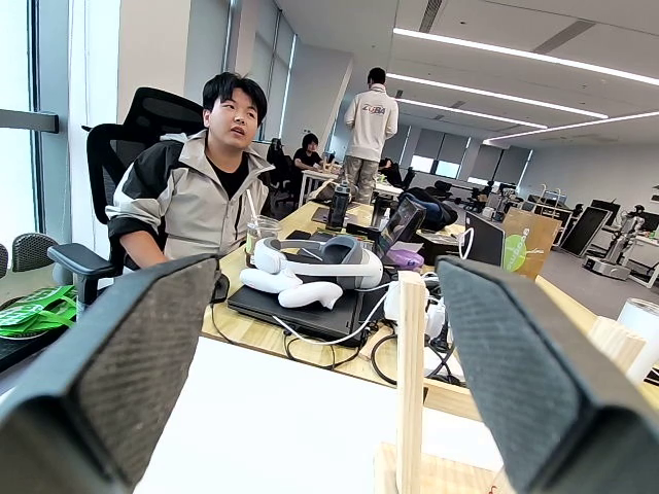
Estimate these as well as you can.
If I'm looking through this camera, how far away is the spot at 243,383? [mm] Roughly is fine. Digits only. Answer: 420
Is the distance from the camera to the spot at 144,19 smaller than the distance from the camera to the spot at 327,455? Answer: nope
For this image, determine the depth of the spot at 327,435. [mm] Roughly is fine. Digits only. Answer: 371
What's the range from the camera to the spot at 322,294? [mm] Roughly is fine. Digits only. Answer: 606
